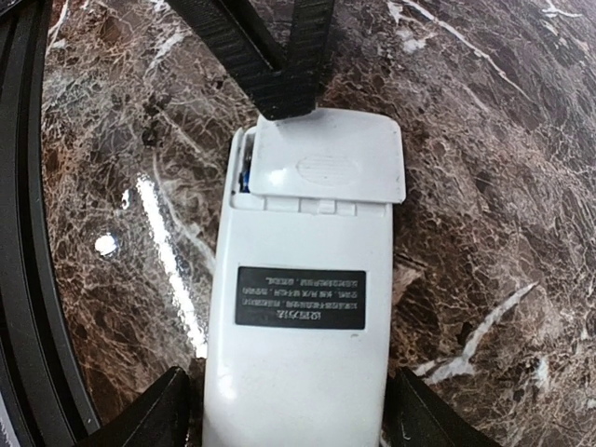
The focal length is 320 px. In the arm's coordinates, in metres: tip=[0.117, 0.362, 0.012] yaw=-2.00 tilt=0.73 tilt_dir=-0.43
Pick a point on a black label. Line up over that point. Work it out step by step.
Black label: at (274, 297)
Going straight down, the gripper lands at: (290, 386)
Error right in the image ≈ -0.004 m
Error up in the image ≈ 0.029 m
Image right, in the arm's axes = (cos(yaw), sin(yaw)) = (cos(-2.00), sin(-2.00)) = (-0.416, -0.909)
Image up, in the arm's axes = (-sin(yaw), cos(yaw)) = (0.909, -0.416)
Move = error right × image right + error up × image up = -0.004 × (-0.416, -0.909) + 0.029 × (0.909, -0.416) = (0.028, -0.008) m
Target = tip + move = (0.117, 0.362) + (0.028, -0.008) = (0.145, 0.354) m
Length of the move = √(0.028² + (-0.008)²) = 0.029 m
Lined up before moving (within 0.02 m)? 0.029 ≥ 0.02, so no
